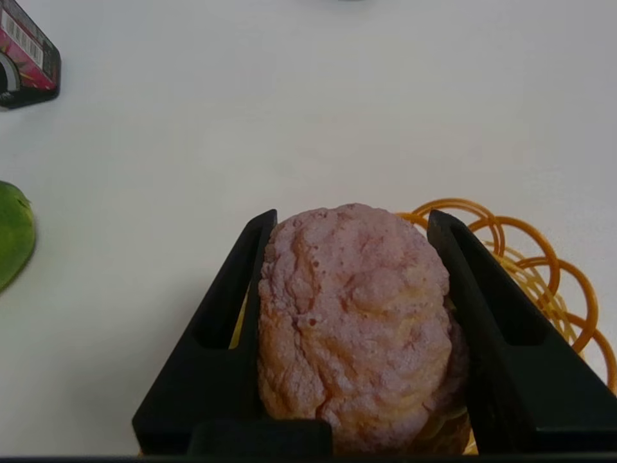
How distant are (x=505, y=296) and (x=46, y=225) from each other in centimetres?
25.2

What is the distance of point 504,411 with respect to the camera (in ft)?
0.250

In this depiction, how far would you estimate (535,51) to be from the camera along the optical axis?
10.03 inches

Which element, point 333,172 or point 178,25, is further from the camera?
point 178,25

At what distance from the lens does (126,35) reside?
0.297 metres

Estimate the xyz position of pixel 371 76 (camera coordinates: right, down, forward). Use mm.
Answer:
(40, -98, 261)

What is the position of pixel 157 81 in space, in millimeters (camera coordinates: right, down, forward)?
(-100, -100, 279)

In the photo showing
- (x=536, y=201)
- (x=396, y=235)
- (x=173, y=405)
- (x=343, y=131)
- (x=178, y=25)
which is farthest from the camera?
(x=178, y=25)

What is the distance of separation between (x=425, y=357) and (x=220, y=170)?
0.625 ft

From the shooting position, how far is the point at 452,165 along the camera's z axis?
0.232m

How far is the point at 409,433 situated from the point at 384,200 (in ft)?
0.523

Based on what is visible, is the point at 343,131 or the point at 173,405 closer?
the point at 173,405

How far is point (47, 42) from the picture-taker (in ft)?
0.914

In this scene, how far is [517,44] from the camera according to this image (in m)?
0.258

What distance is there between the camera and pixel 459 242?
0.114 metres

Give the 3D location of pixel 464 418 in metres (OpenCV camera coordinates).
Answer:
(0.036, 0.043, 0.094)

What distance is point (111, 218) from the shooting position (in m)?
0.244

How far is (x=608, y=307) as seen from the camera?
7.76 inches

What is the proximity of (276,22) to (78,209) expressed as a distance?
0.179 meters

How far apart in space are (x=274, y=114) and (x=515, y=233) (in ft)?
0.510

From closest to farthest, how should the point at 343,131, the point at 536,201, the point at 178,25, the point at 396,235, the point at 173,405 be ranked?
1. the point at 173,405
2. the point at 396,235
3. the point at 536,201
4. the point at 343,131
5. the point at 178,25

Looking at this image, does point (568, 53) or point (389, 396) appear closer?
point (389, 396)

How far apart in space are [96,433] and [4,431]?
0.159ft
